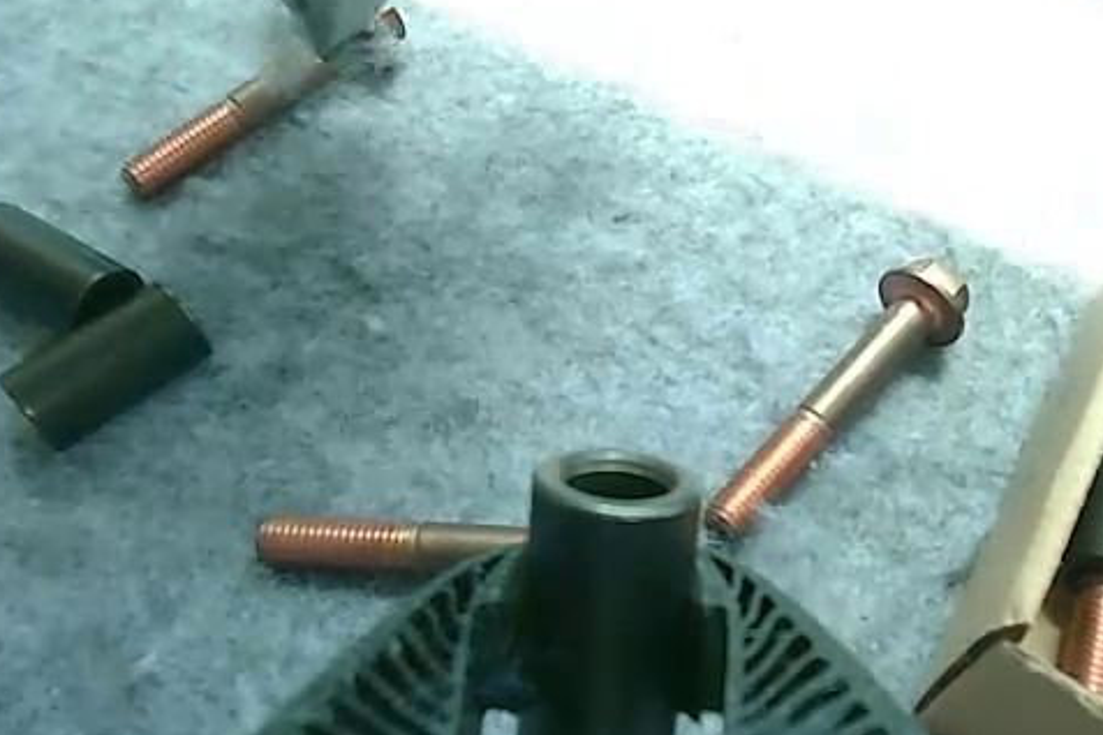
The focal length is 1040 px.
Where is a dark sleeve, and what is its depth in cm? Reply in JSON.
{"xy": [613, 629], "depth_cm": 11.2}
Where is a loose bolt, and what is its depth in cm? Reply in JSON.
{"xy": [391, 542], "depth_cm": 18.9}
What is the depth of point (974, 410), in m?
0.22
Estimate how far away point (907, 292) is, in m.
0.22
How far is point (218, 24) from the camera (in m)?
0.27
